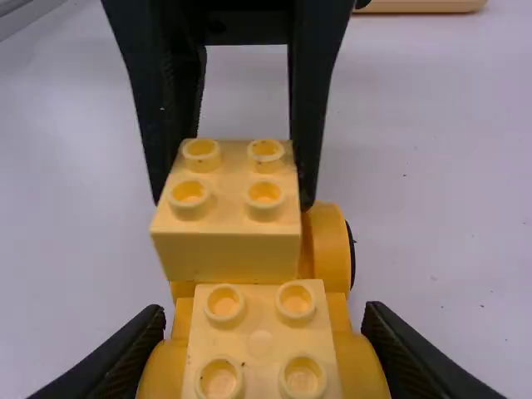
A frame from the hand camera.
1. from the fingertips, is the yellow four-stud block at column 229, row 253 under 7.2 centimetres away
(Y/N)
Y
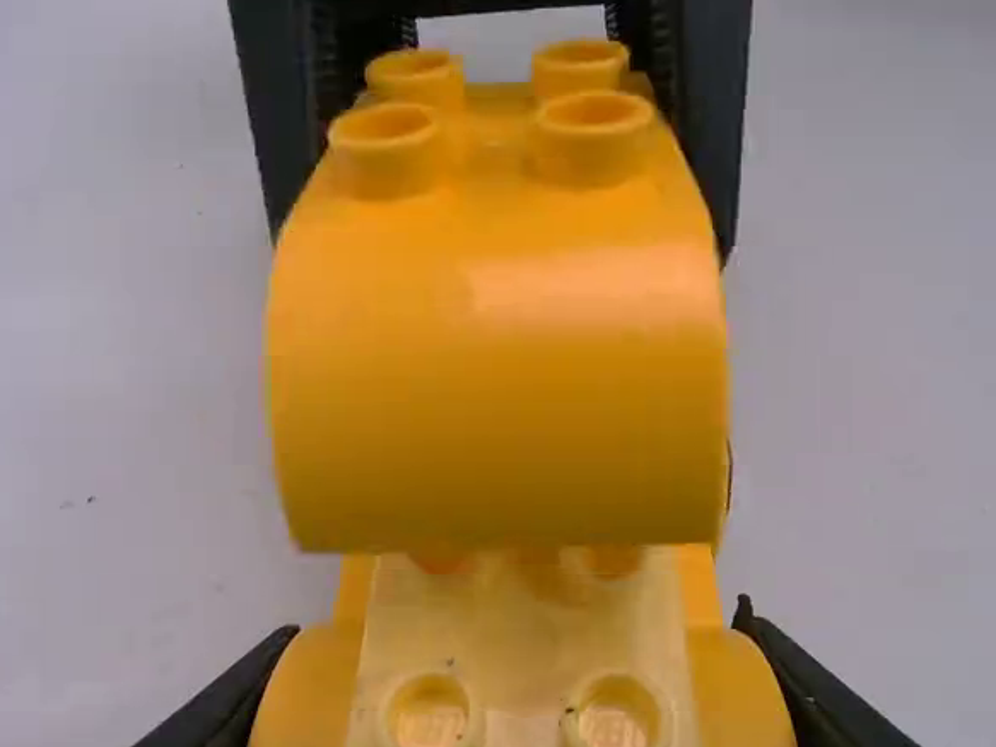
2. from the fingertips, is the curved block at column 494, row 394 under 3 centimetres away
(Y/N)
N
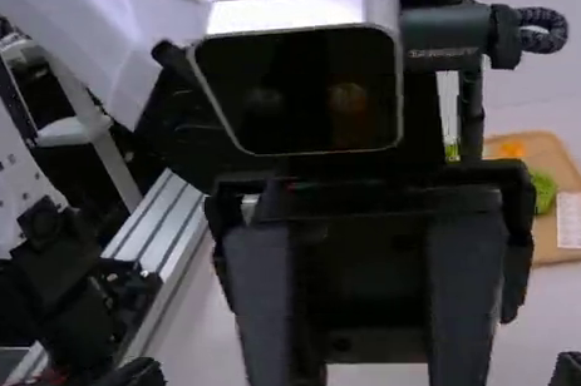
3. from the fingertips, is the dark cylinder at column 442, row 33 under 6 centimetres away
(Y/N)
N
